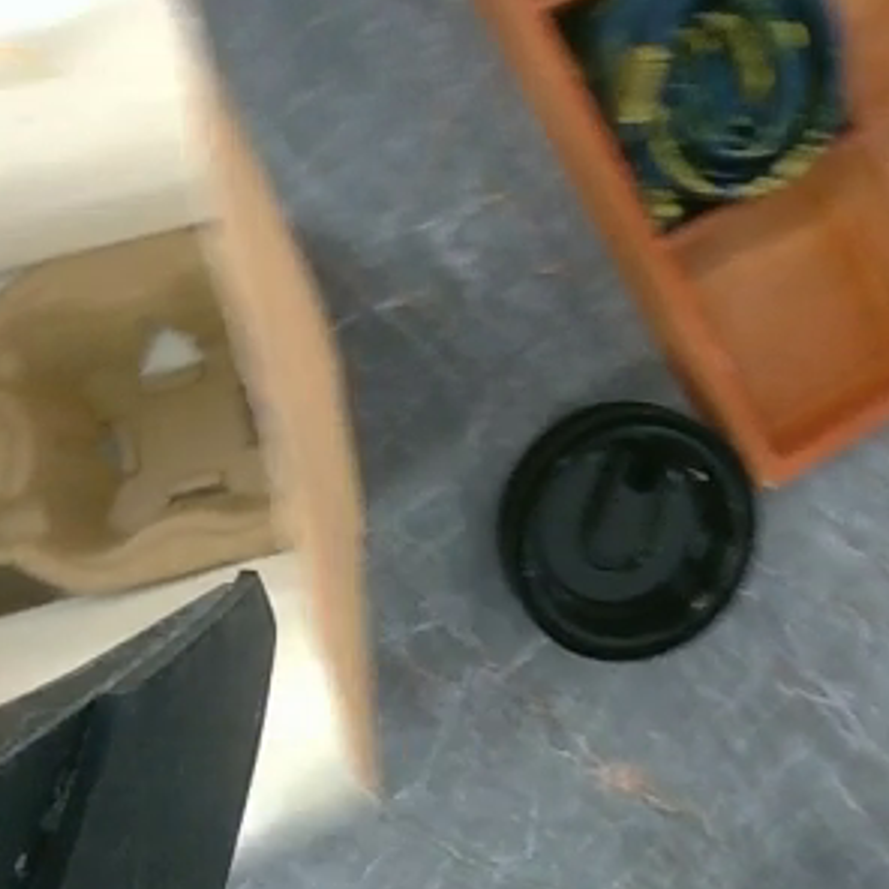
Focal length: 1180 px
Camera-to-black lid at column 629, row 503 range? Tell me briefly.

Depth: 41.5 cm.

Let's figure out how wide the black lid at column 629, row 503 is. Tell me briefly.

8.8 cm, roughly.

